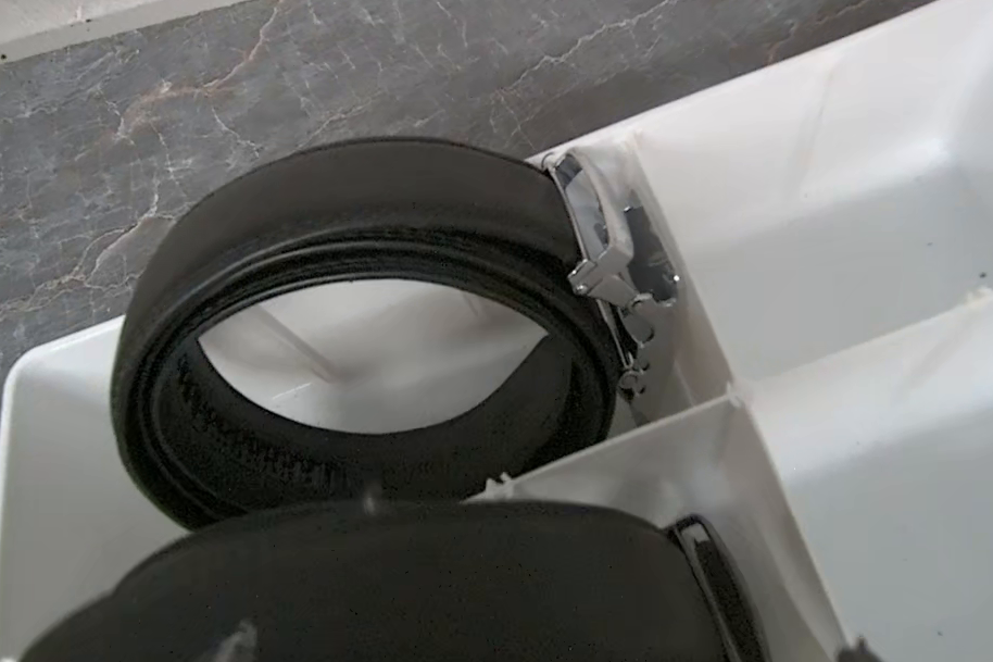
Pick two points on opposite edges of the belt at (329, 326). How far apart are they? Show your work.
Real span ≈ 13.4 cm
Edges: (118, 350), (674, 289)
Span in pixels = √((674 - 118)² + (350 - 289)²) = 559 px
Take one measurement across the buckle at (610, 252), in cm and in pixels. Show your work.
Real span ≈ 6.2 cm
Edges: (564, 151), (666, 372)
Span in pixels = √((666 - 564)² + (372 - 151)²) = 243 px
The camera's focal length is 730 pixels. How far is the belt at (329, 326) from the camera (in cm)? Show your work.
Depth = focal length · real span / span in pixels = 730 · 13.4 / 559 = 17.5 cm
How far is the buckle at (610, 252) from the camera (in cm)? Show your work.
Depth = focal length · real span / span in pixels = 730 · 6.2 / 243 = 18.6 cm
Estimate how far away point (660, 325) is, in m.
0.192
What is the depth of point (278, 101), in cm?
34.2
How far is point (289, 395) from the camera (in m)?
0.272
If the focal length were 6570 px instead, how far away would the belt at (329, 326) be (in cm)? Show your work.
Depth = focal length · real span / span in pixels = 6570 · 13.4 / 559 = 157.5 cm
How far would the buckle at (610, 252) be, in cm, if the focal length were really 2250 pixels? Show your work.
Depth = focal length · real span / span in pixels = 2250 · 6.2 / 243 = 57.4 cm
